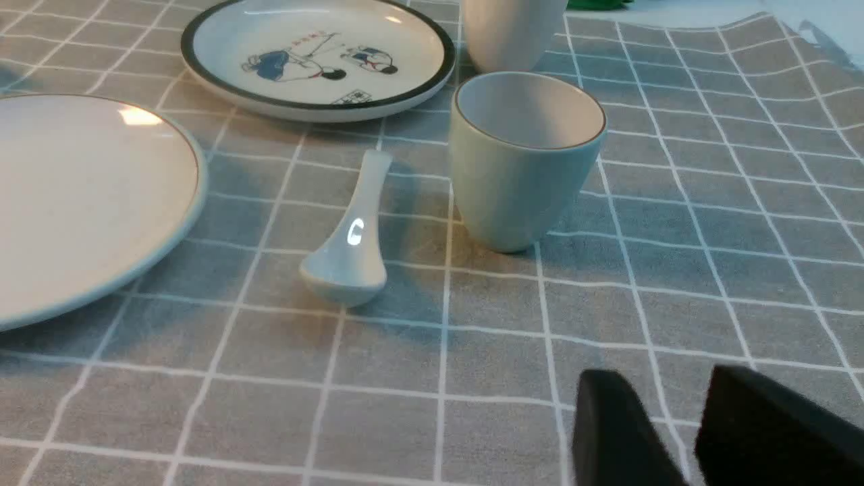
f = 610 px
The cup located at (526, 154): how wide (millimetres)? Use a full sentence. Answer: The cup located at (526, 154) is approximately 69 millimetres in width.
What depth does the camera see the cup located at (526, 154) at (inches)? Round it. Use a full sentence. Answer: The distance between the lens and the cup located at (526, 154) is 11 inches.
